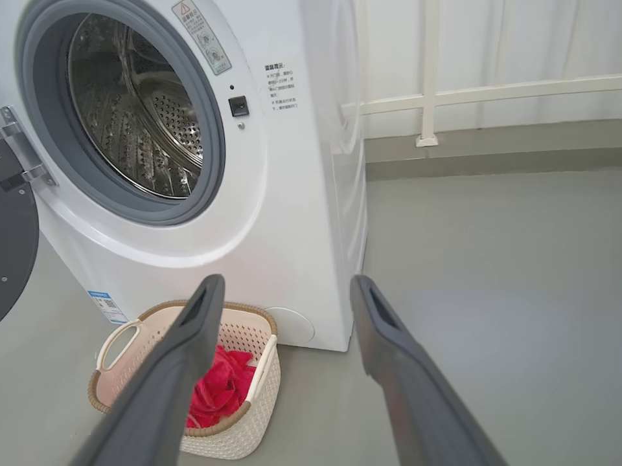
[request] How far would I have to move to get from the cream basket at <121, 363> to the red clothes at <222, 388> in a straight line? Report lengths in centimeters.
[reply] 20.9 cm
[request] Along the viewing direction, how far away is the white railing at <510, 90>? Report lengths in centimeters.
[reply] That's 121.0 cm.
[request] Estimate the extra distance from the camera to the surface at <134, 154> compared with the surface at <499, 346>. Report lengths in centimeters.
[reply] About 17.0 cm.
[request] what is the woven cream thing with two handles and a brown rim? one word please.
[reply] basket
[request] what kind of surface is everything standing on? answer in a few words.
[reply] a smooth grey floor
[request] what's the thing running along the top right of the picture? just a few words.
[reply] a white railing
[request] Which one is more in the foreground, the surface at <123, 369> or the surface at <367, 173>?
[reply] The surface at <123, 369> is closer to the camera.
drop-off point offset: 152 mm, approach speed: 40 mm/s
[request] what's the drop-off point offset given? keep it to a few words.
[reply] 152 mm
